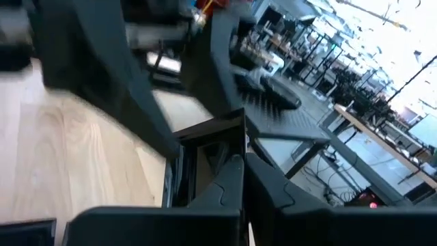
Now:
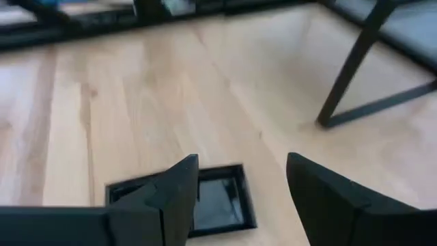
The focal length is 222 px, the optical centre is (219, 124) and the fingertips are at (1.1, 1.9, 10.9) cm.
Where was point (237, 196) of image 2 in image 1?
out of view
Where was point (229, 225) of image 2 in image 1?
out of view
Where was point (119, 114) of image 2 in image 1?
[4, 145]
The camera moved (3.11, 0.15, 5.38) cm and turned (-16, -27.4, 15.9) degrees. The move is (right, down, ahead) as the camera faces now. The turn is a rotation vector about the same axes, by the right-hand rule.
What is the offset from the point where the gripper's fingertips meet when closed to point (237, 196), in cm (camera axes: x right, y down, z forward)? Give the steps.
Match in image 1: out of view, so can't triangulate
Estimated depth ~ 21.0 cm
Right of the camera = (x - centre x) * depth / focal length = (237 - 219) * 21.0 / 222 = 1.7 cm
Down from the camera = (y - centre y) * depth / focal length = (196 - 124) * 21.0 / 222 = 6.8 cm
Offset = (right, down, depth) - fingertips = (1.7, 6.8, 21.0) - (1.1, 1.9, 10.9) = (0.6, 4.9, 10.1) cm
If I closed now, would that point be between the fingertips? no
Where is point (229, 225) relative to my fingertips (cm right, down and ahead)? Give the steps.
Match in image 1: out of view, so can't triangulate
Estimated depth ~ 19.5 cm
Right of the camera = (x - centre x) * depth / focal length = (229 - 219) * 19.5 / 222 = 0.9 cm
Down from the camera = (y - centre y) * depth / focal length = (225 - 124) * 19.5 / 222 = 8.9 cm
Offset = (right, down, depth) - fingertips = (0.9, 8.9, 19.5) - (1.1, 1.9, 10.9) = (-0.2, 7.0, 8.6) cm
If I closed now, would that point be between the fingertips? no
